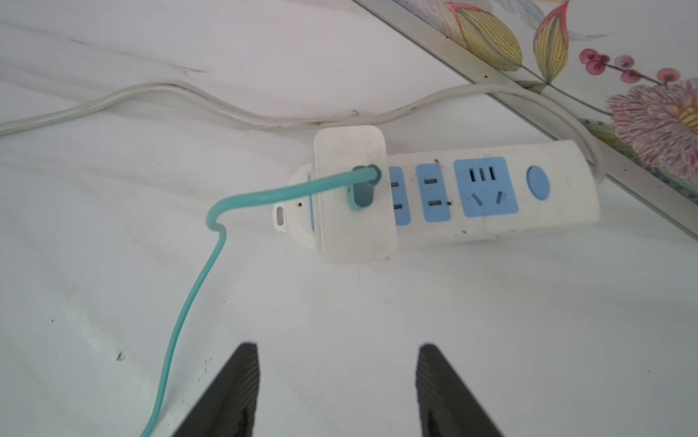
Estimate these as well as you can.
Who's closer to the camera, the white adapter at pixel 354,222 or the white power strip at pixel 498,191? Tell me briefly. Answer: The white adapter.
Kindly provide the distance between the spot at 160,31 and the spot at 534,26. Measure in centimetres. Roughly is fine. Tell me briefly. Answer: Roughly 28cm in a straight line.
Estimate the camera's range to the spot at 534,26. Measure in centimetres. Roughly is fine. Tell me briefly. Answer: Somewhere near 24cm.
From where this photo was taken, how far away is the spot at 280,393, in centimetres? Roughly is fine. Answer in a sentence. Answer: It's roughly 21cm from the lens.
